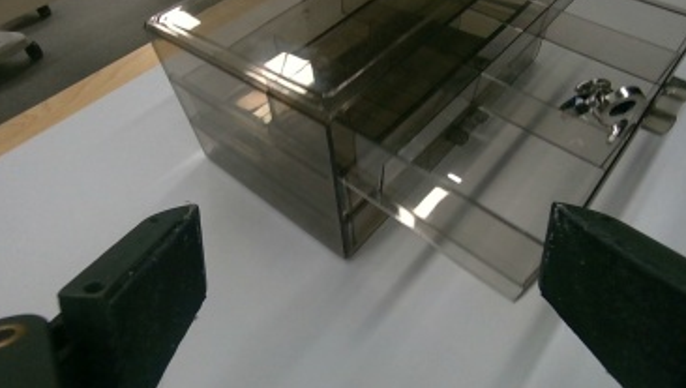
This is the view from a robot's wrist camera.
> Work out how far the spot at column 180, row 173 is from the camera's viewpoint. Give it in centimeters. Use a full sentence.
From the lens, the spot at column 180, row 173 is about 28.0 centimeters away.
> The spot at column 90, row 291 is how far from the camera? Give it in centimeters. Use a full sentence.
The depth of the spot at column 90, row 291 is 6.2 centimeters.
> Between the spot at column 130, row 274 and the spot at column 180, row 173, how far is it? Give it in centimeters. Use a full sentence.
A string stretched from the spot at column 180, row 173 to the spot at column 130, row 274 would measure 22.9 centimeters.
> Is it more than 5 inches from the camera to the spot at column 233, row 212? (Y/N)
Y
